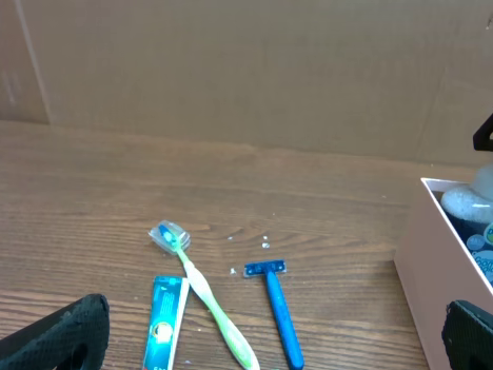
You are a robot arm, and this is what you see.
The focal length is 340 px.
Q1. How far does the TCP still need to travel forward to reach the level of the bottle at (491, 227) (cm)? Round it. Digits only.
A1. 16

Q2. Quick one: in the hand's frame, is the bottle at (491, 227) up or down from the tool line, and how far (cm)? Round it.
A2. 7 down

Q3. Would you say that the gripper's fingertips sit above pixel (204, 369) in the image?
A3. yes

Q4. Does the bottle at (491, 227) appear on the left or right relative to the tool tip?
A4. right

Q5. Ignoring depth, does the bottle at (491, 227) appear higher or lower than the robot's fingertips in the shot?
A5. higher

